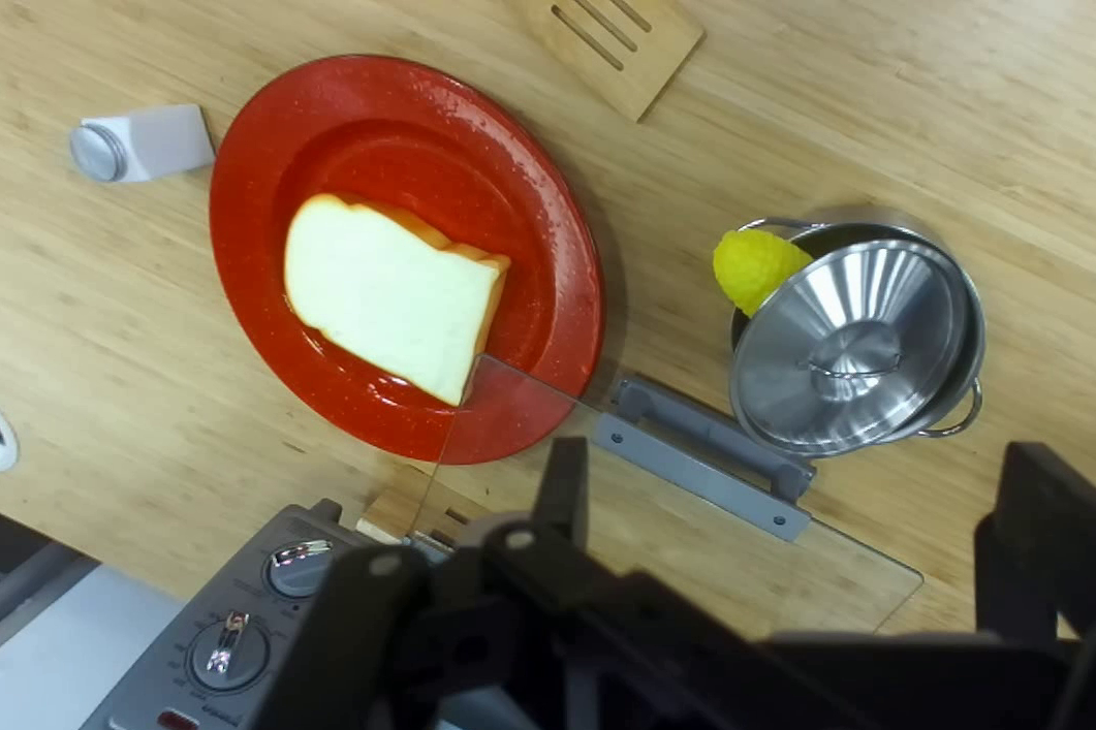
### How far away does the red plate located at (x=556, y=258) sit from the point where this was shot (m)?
0.436 meters.

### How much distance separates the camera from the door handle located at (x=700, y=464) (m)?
0.421 meters.

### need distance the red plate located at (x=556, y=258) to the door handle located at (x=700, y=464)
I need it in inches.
5.7 inches.

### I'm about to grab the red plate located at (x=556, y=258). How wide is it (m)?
0.259 meters.

